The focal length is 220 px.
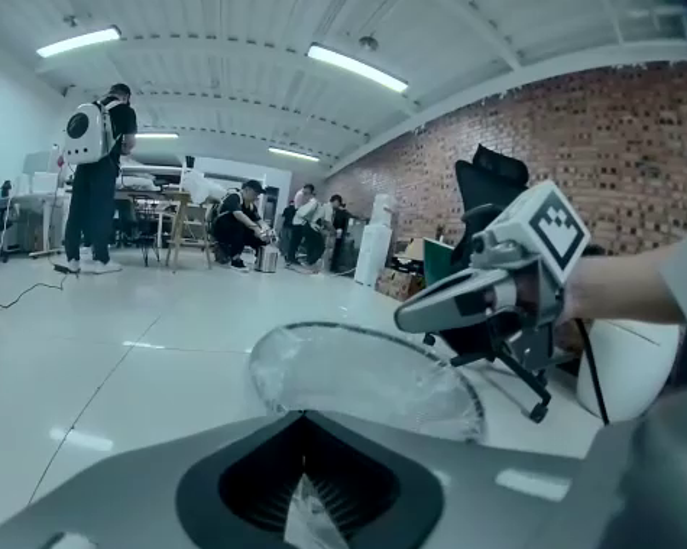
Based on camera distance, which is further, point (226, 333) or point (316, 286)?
point (316, 286)

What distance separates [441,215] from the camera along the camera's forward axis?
2.56 metres

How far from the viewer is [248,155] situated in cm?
514.3

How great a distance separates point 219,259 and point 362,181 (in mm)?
3147

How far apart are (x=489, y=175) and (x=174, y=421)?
1.60 metres

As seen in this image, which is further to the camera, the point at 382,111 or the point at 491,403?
the point at 382,111

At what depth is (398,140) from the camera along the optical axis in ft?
11.50

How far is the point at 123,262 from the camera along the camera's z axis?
1642 millimetres

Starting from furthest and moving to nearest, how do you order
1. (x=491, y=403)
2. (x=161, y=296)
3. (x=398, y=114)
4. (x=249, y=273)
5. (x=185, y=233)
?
(x=185, y=233) → (x=398, y=114) → (x=249, y=273) → (x=161, y=296) → (x=491, y=403)

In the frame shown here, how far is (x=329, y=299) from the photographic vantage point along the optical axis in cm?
172.2

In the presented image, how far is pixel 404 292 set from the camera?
92.99 inches

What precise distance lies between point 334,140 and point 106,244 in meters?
4.85

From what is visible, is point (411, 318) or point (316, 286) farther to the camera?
point (316, 286)

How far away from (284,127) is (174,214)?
3059 mm

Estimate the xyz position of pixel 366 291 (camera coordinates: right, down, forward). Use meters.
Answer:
(0.275, 0.192, 2.594)

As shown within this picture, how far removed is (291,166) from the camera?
557.8cm

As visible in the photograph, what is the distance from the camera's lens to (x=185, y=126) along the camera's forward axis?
3.93 m

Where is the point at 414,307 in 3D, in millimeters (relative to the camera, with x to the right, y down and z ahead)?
(64, 28, 195)

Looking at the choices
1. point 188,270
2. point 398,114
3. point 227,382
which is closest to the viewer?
point 227,382

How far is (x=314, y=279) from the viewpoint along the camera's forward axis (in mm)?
2647

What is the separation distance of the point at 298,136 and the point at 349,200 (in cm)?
192.9

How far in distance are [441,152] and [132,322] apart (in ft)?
11.20

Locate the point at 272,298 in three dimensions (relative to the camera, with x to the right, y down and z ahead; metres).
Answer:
(-0.480, 0.156, 1.424)
